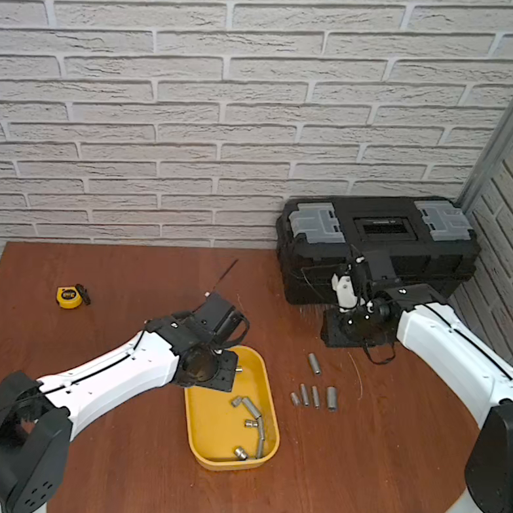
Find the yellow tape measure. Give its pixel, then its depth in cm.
(69, 298), 110.3 cm
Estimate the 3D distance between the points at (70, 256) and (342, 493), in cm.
83.3
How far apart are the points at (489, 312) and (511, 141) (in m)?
0.364
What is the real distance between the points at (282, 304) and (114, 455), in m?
0.520
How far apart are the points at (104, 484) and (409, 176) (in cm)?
94.2
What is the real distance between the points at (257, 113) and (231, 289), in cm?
41.0
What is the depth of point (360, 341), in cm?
78.2
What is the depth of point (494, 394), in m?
0.491
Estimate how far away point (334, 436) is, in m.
0.931
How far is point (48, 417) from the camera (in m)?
0.470
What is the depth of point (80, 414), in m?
0.495
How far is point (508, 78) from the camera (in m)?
0.918
